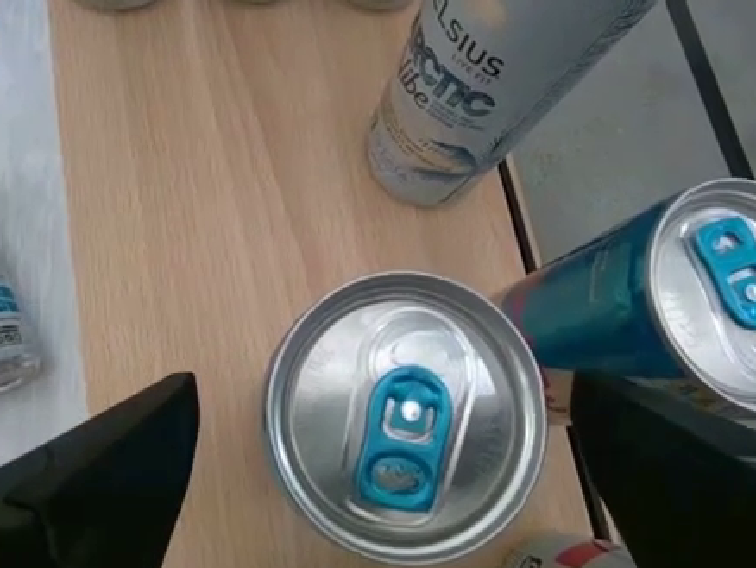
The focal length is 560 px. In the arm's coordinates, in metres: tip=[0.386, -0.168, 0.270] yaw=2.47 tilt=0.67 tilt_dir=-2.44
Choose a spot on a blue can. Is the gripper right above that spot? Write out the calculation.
Blue can: pixel (679, 294)
Going straight down, the gripper lands at: (370, 410)
Error right in the picture ~ 0.061 m
Error up in the picture ~ 0.022 m
Picture right, in the arm's axes = (cos(yaw), sin(yaw)) = (cos(2.47), sin(2.47)) = (-0.783, 0.622)
Picture up, in the arm's axes = (-sin(yaw), cos(yaw)) = (-0.622, -0.783)
Move = error right * picture right + error up * picture up = 0.061 * (-0.783, 0.622) + 0.022 * (-0.622, -0.783) = (-0.061, 0.021) m
Goal = tip + move = (0.386, -0.168) + (-0.061, 0.021) = (0.325, -0.147) m
Length of the move = sqrt((-0.061)**2 + 0.021**2) = 0.065 m
Lined up (within 0.02 m)? 0.065 >= 0.02, so no
